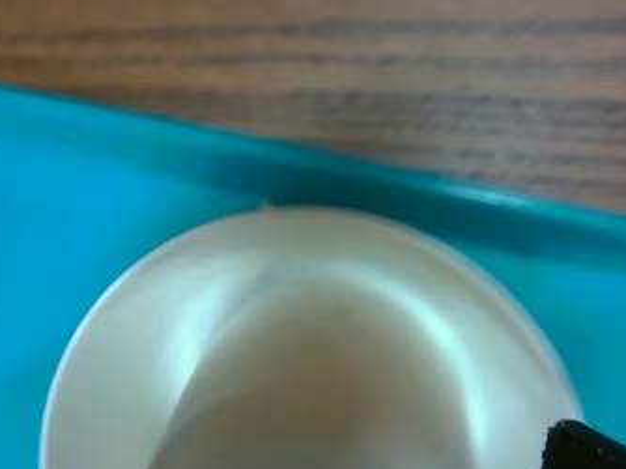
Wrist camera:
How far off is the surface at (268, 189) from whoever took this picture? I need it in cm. Approximately 17.5cm.
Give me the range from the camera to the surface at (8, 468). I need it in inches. Approximately 7.3in.
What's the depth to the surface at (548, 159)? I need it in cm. Approximately 17.6cm.
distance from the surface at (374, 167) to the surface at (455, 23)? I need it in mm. Approximately 48mm.
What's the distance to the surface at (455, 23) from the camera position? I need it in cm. Approximately 17.7cm.
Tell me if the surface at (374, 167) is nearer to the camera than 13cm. No.
